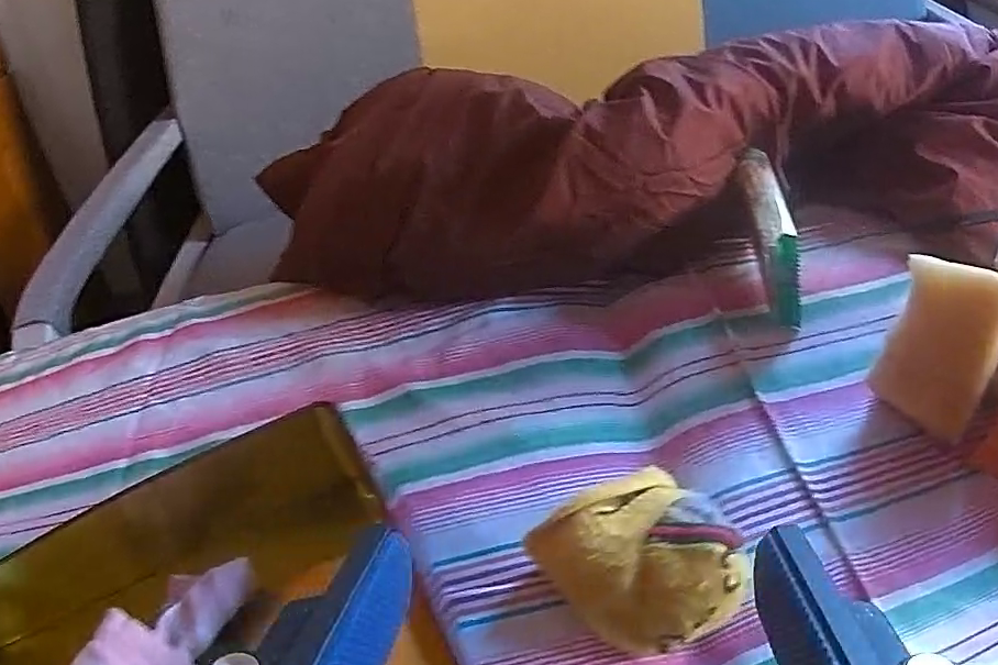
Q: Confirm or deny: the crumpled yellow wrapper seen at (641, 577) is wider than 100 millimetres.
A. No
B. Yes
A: A.
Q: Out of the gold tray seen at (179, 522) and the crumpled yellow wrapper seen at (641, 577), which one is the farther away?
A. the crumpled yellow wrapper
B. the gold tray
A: B.
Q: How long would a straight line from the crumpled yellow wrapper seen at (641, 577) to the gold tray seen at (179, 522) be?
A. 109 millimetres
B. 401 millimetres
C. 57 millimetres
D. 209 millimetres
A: D.
